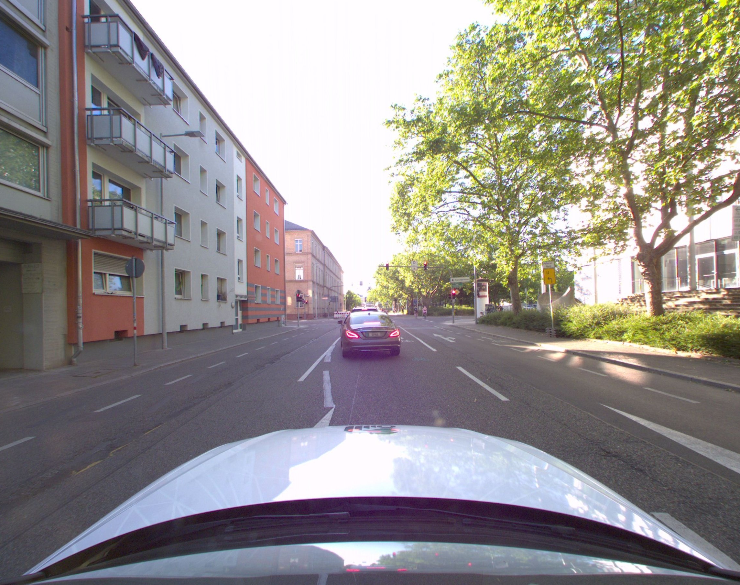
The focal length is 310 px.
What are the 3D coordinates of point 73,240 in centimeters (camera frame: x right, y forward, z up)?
(-841, 885, 145)

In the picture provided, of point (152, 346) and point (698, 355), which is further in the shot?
point (152, 346)

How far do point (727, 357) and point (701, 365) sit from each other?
3.67 feet

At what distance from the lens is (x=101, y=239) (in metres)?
10.00

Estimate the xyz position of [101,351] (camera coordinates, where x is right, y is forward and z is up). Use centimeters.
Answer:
(-865, 992, -188)

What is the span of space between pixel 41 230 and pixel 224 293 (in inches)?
431

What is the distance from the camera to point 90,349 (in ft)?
31.3

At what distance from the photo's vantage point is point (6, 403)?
18.1ft

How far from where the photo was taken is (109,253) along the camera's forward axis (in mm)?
10226

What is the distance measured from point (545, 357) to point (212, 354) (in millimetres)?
11589

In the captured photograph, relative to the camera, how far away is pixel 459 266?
50.1 m

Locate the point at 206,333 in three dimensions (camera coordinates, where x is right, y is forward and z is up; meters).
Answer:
(-8.63, 16.32, -2.11)

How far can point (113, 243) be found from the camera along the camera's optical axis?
10.4 metres

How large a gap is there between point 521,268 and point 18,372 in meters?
26.5

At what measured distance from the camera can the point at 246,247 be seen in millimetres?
21953

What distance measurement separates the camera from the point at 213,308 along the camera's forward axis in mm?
16870

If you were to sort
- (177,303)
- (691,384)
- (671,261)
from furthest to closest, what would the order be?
(671,261)
(177,303)
(691,384)

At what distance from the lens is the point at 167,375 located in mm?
7806

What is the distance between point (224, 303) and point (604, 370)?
17.7m

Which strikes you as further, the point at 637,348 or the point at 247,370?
the point at 637,348

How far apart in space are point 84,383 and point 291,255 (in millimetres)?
42392

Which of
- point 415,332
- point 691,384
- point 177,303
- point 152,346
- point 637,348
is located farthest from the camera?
point 415,332
